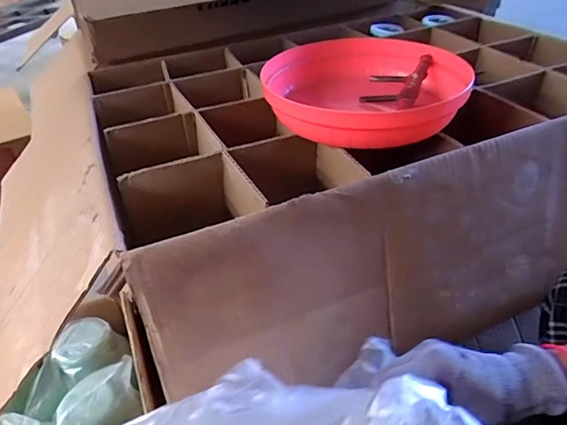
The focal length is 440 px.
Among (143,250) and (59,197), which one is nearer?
(143,250)

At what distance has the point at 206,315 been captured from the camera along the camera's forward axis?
37.1 centimetres

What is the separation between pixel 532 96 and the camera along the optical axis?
0.612 m

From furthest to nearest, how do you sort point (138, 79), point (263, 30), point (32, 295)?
point (263, 30)
point (138, 79)
point (32, 295)

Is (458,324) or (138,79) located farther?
(138,79)

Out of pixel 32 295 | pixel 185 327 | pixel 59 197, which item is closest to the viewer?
pixel 185 327

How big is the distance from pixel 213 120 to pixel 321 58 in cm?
16.5

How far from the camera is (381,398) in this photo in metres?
0.307

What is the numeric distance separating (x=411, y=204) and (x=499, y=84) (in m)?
0.276

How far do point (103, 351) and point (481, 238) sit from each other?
0.600 meters

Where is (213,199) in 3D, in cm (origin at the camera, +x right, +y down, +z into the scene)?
(-7.8, -1.4, 48.5)

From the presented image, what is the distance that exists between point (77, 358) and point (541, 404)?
2.097 ft

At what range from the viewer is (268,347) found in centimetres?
40.6

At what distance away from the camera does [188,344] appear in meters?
0.373

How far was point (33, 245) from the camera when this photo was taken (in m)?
0.484

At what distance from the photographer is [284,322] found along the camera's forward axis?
40.5 centimetres

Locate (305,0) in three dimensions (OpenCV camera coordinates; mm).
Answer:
(42, -411, 851)

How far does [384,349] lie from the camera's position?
0.414 m

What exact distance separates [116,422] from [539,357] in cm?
55.3

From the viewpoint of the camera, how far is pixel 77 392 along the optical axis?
2.080 ft

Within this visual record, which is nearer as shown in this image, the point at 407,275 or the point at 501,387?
the point at 501,387

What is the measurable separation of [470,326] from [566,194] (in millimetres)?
182

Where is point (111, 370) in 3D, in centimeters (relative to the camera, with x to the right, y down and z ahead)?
(-24.9, 22.8, 63.6)
